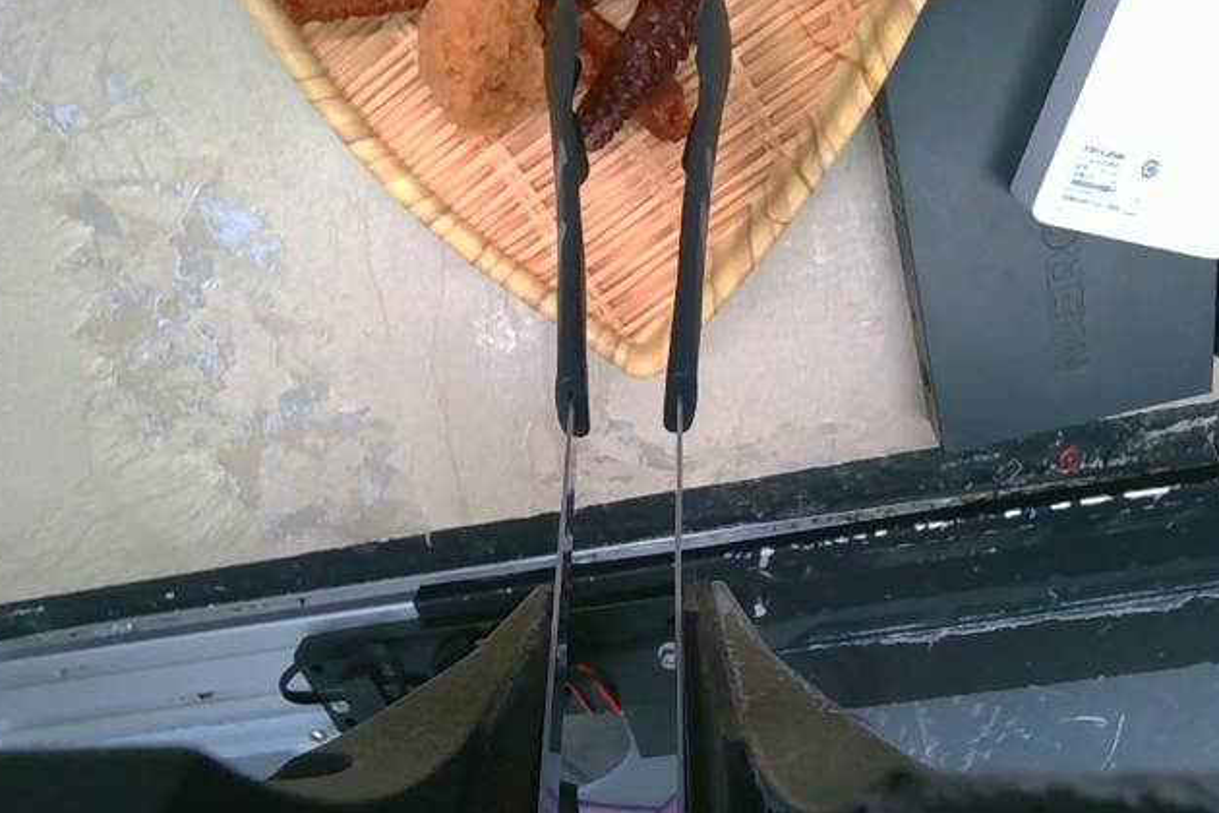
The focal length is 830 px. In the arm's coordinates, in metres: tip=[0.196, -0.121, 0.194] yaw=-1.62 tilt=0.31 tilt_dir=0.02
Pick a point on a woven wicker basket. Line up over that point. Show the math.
Woven wicker basket: at (819, 30)
Going straight down, the gripper lands at: (662, 290)
Error right in the image ~ 0.046 m
Error up in the image ~ 0.080 m
Image right, in the arm's axes = (cos(yaw), sin(yaw)) = (cos(-1.62), sin(-1.62)) = (-0.049, -0.999)
Image up, in the arm's axes = (-sin(yaw), cos(yaw)) = (0.999, -0.049)
Move = error right * image right + error up * image up = 0.046 * (-0.049, -0.999) + 0.080 * (0.999, -0.049) = (0.078, -0.050) m
Goal = tip + move = (0.196, -0.121) + (0.078, -0.050) = (0.274, -0.171) m
Length of the move = sqrt(0.078**2 + (-0.050)**2) = 0.093 m
Lined up before the move (within 0.02 m)? 0.093 >= 0.02, so no
